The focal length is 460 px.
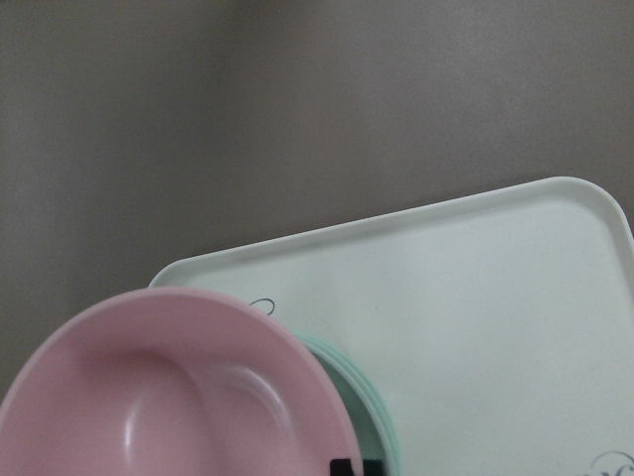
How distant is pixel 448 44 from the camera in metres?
0.32

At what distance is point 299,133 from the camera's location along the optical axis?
327 mm

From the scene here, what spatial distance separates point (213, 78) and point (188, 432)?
252 mm

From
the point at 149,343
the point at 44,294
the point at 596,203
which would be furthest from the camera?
the point at 44,294

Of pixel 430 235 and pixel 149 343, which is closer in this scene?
pixel 149 343

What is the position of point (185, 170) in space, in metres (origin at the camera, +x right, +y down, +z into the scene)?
(-0.098, -0.049, 0.339)

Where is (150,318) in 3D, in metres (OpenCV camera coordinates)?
(-0.073, 0.036, 0.200)

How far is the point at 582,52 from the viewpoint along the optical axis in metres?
0.30

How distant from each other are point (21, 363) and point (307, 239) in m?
0.23

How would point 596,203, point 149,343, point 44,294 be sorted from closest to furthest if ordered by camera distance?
1. point 149,343
2. point 596,203
3. point 44,294

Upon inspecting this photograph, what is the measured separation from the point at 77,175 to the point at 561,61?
0.36 metres

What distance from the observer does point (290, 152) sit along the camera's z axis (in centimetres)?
32.5

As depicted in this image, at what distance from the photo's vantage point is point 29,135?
372 millimetres

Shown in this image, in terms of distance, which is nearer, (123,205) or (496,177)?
(496,177)

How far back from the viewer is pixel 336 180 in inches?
12.39

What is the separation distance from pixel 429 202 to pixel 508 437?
14.7 cm

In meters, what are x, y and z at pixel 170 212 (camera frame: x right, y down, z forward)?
(-0.108, -0.017, 0.334)

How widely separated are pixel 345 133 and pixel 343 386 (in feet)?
0.55

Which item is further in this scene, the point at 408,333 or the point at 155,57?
the point at 155,57

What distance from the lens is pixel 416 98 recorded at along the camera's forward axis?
315 millimetres

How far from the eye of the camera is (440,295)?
28.6cm

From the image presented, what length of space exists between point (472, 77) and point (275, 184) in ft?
0.50

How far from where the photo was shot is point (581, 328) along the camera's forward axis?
0.876 feet
